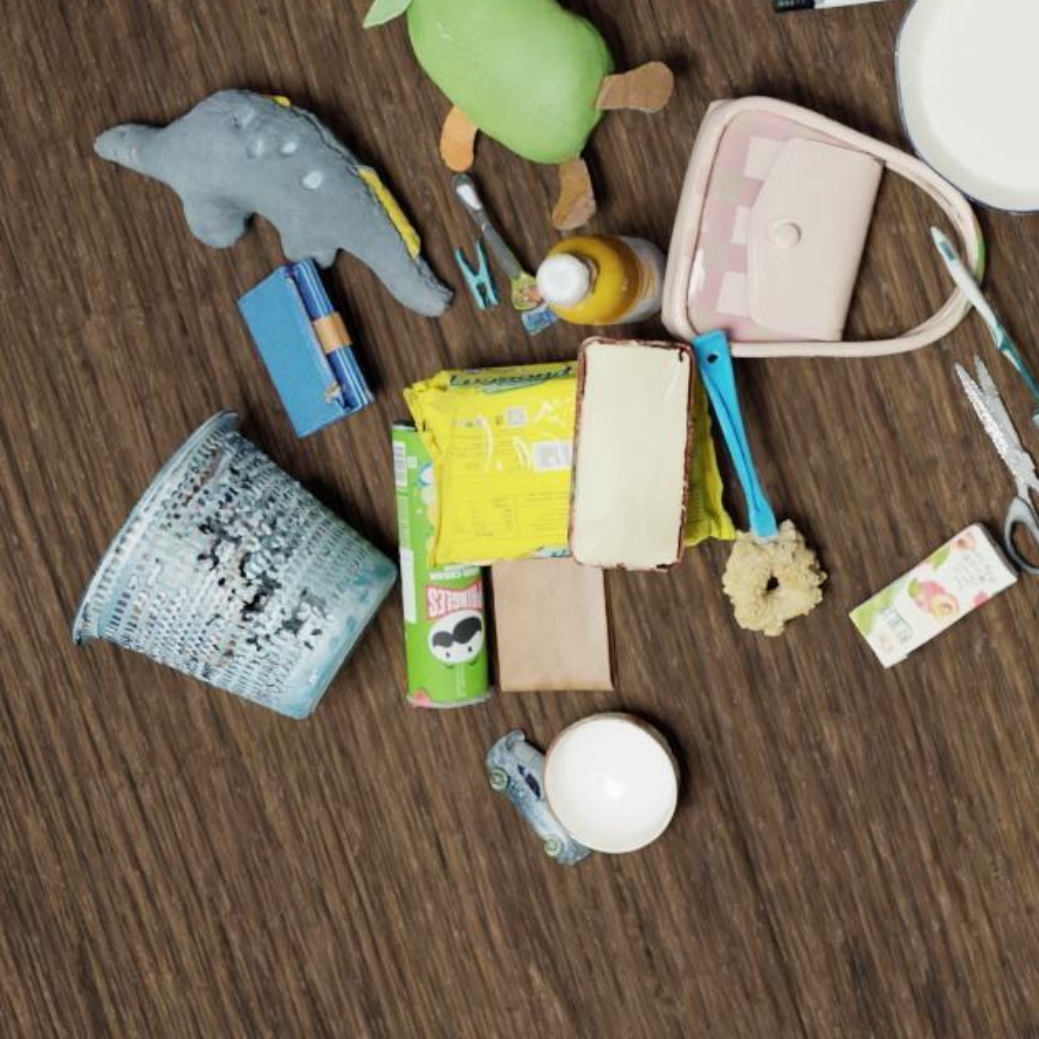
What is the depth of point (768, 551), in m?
1.139
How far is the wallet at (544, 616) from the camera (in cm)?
127.3
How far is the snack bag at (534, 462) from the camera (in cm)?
119.2
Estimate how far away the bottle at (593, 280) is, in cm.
113.4
